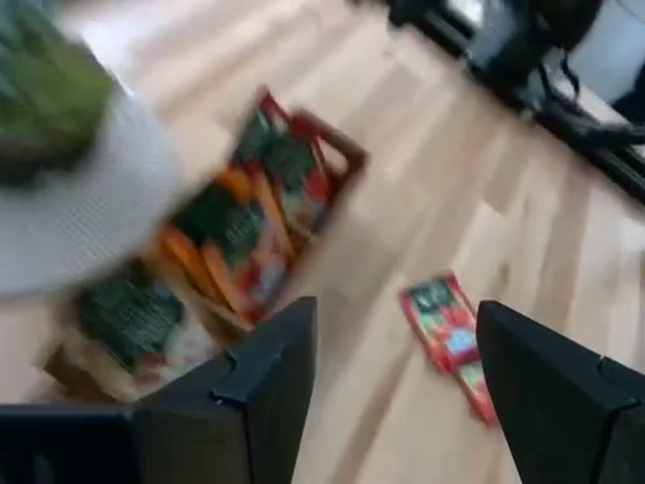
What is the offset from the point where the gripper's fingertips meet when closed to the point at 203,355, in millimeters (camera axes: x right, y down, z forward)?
(-86, 43, 140)

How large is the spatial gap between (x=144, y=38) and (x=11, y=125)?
8.29 inches

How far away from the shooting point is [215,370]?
0.07m

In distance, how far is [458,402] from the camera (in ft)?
1.09

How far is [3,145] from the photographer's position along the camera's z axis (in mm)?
237

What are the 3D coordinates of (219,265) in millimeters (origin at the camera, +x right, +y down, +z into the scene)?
(-57, 13, 250)

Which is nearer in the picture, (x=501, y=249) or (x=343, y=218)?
(x=343, y=218)

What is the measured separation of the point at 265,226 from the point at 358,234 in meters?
0.12

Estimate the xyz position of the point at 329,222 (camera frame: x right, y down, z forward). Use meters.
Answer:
(0.006, -0.014, 0.324)

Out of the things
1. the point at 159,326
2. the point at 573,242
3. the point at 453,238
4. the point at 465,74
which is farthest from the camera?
the point at 465,74

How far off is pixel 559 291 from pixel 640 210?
10.11 inches

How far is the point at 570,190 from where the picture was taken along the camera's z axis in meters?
0.53

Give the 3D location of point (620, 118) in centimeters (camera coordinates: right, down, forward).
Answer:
(49.1, -20.4, 66.9)

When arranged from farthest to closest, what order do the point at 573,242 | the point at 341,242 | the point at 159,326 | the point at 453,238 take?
the point at 573,242 > the point at 453,238 > the point at 341,242 > the point at 159,326

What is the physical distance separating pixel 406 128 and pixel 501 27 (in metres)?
0.22

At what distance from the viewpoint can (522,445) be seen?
80 mm

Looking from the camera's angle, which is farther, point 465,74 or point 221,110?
point 465,74

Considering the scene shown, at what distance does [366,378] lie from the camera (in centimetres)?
31.8

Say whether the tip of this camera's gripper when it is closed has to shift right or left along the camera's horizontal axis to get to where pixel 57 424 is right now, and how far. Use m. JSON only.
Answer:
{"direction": "left", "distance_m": 0.042}

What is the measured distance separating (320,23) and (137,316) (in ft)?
1.39

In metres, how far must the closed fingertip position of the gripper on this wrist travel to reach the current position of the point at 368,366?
0.23

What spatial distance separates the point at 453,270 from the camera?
39.5cm

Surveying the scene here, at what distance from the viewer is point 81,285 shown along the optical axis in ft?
0.93

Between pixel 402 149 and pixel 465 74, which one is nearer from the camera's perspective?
pixel 402 149

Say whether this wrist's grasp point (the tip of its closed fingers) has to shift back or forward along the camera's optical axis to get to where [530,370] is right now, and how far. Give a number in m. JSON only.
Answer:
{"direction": "back", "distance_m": 0.031}

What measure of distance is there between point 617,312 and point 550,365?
1.558ft

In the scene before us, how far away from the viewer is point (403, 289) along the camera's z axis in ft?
1.21
